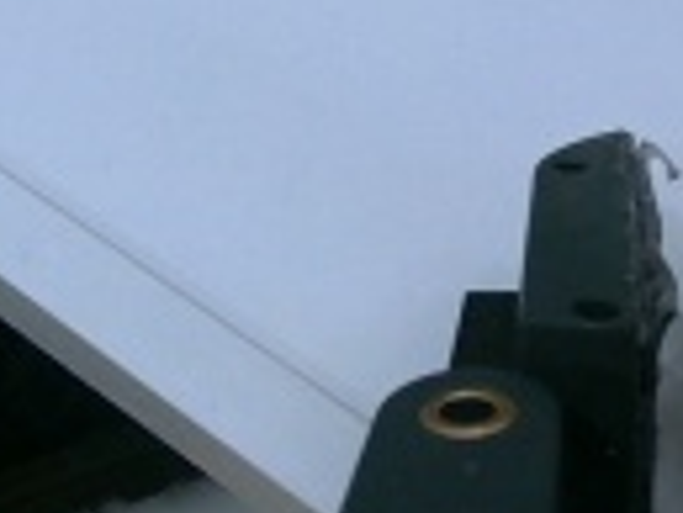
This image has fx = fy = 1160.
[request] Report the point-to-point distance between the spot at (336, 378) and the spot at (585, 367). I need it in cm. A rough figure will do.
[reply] approximately 3 cm
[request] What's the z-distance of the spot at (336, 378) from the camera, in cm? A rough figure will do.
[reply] approximately 10 cm
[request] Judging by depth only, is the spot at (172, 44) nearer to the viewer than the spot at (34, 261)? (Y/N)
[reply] N
